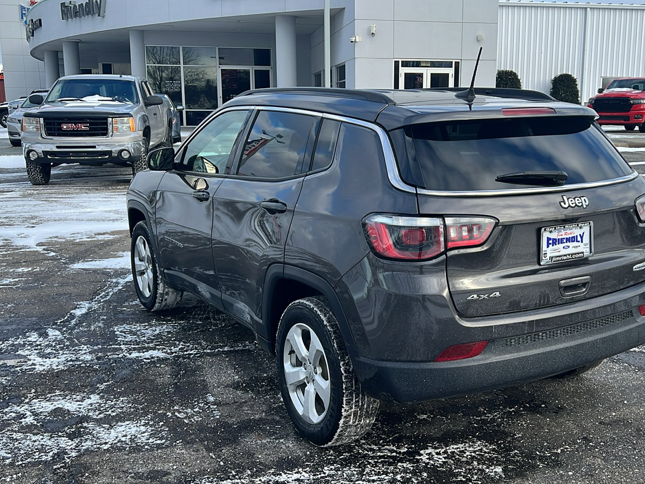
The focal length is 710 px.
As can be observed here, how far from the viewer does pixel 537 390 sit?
161 inches

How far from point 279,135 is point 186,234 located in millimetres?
1115

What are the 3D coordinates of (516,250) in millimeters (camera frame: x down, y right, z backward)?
(38, 838, -3043)

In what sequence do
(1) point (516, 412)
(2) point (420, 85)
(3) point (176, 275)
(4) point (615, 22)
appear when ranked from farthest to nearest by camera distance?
(4) point (615, 22)
(2) point (420, 85)
(3) point (176, 275)
(1) point (516, 412)

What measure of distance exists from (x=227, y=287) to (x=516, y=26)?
3610 centimetres

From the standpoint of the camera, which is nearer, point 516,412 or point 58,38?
point 516,412

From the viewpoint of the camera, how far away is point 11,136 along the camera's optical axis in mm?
22692

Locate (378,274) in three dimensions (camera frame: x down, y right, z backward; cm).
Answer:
(14, 23, -297)

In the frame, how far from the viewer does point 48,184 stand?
14.4 metres

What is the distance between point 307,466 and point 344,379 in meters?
0.45

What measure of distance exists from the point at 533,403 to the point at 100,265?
4964mm

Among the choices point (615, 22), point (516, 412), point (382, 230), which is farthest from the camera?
point (615, 22)

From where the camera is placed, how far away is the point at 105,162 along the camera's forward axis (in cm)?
1370

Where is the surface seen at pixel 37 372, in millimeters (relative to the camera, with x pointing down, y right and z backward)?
(812, -1761, -4529)

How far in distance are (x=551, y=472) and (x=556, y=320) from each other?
0.70 meters

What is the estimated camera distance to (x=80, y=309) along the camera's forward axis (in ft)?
19.3

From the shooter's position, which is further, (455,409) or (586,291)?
(455,409)

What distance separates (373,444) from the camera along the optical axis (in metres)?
3.50

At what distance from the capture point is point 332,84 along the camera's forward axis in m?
30.9

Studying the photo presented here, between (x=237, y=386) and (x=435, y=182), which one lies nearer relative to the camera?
(x=435, y=182)

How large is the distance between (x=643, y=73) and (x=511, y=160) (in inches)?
1579

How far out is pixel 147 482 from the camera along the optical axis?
10.5 feet

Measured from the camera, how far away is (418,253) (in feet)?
9.54
